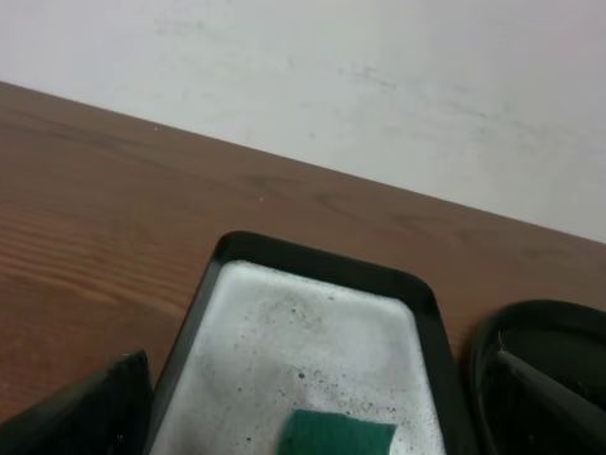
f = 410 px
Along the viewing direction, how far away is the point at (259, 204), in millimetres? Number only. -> 475
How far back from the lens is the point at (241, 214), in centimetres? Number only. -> 45
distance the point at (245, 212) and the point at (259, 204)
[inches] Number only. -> 1
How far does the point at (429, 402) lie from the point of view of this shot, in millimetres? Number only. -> 286
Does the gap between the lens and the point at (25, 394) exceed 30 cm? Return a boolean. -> False
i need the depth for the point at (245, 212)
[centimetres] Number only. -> 45
